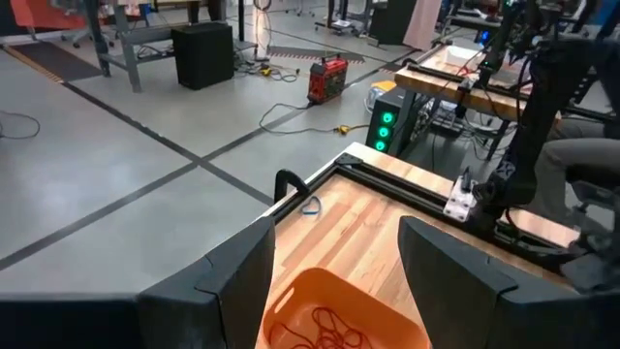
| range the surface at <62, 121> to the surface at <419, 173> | 3.08m |
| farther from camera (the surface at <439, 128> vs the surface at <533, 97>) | the surface at <439, 128> |
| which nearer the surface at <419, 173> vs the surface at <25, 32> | the surface at <419, 173> |
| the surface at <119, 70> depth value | 3.80m |
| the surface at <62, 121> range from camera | 2.68m |
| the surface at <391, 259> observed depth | 0.63m |
